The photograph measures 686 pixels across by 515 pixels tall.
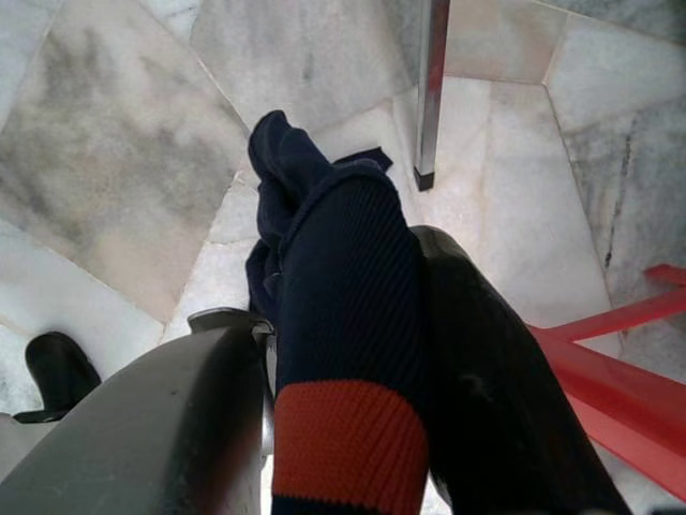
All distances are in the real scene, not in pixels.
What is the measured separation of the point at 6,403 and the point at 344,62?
682 millimetres

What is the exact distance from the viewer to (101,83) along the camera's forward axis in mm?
603

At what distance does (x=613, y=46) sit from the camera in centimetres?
66.3

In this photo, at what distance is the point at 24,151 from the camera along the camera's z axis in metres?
0.60

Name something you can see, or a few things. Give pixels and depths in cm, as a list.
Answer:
- dark sock (343, 323): 6.4 cm

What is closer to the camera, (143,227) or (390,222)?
(390,222)

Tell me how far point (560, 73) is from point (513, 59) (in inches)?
2.99

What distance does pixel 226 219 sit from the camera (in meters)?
0.61

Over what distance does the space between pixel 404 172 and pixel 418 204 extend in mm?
52

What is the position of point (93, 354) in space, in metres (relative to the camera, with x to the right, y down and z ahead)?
(-0.358, 0.146, 0.608)

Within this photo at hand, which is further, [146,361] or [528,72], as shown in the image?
[528,72]

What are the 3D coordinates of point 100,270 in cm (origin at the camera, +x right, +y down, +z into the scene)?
(-34.6, 2.7, 60.5)

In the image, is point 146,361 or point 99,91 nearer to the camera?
point 146,361

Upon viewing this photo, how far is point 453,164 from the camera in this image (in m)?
0.64

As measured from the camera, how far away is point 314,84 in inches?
24.44

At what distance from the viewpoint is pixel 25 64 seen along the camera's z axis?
0.60m

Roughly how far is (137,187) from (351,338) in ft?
2.05

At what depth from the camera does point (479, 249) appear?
0.65 metres
